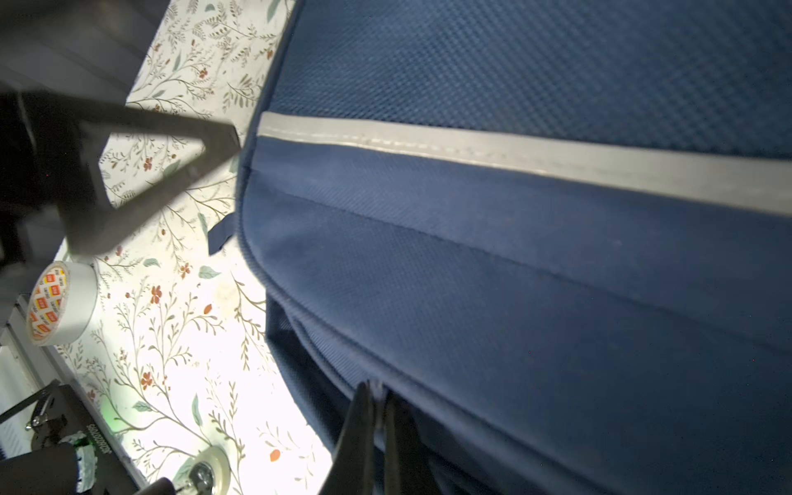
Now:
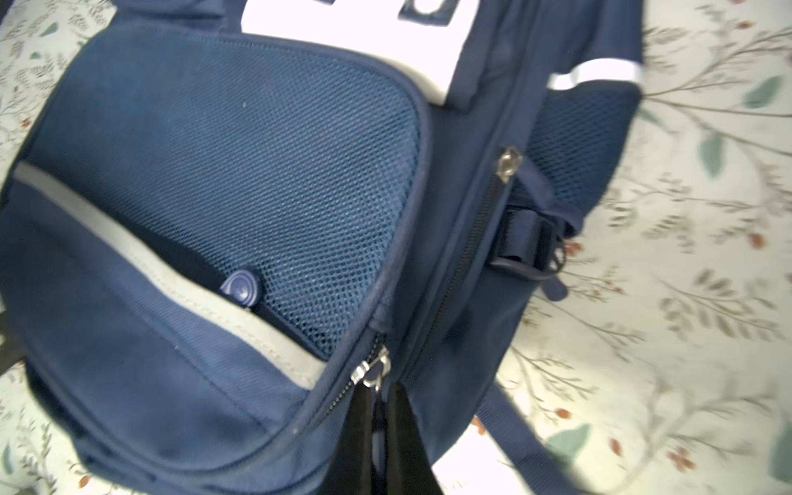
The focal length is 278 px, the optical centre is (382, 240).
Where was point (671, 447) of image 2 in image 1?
out of view
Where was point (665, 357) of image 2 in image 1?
out of view
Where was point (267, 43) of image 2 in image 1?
out of view
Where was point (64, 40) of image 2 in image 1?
out of view
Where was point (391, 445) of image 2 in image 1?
on the gripper
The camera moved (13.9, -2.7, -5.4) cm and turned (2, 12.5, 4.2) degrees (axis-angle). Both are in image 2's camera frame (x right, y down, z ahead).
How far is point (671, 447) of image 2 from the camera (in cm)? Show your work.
Match in image 1: out of view, so can't triangulate
Estimated depth ≈ 16.3 cm
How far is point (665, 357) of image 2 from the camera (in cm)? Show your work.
Match in image 1: out of view, so can't triangulate
Estimated depth ≈ 17.3 cm
